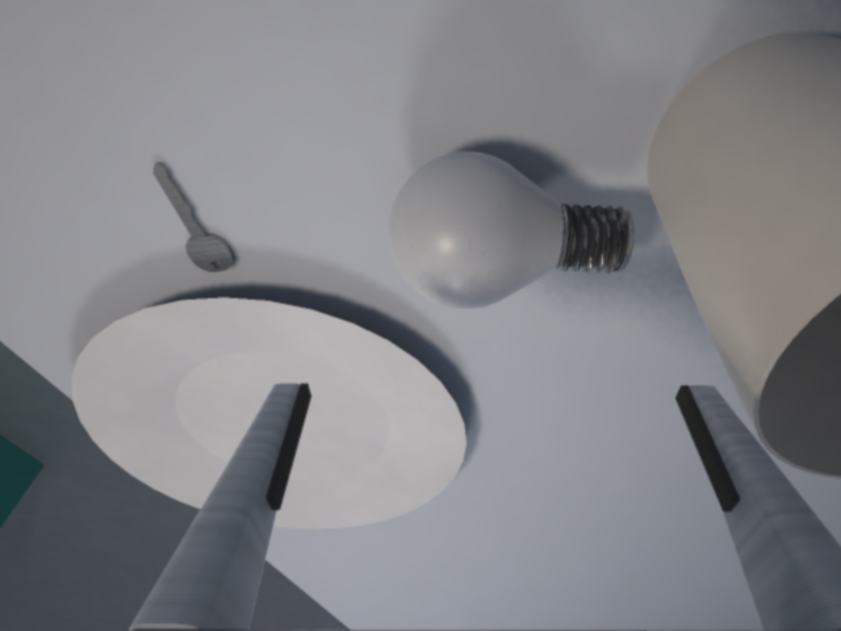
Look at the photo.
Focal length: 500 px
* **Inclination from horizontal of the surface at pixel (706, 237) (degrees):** 87
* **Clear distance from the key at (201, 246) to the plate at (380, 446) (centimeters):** 1.4
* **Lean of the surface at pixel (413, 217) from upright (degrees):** 34
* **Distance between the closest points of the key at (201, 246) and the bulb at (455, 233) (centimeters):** 8.4
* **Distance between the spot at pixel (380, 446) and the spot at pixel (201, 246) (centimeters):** 16.7
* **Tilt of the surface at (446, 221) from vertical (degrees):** 49
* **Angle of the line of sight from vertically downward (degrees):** 42
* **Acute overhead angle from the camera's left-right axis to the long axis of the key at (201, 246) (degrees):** 78
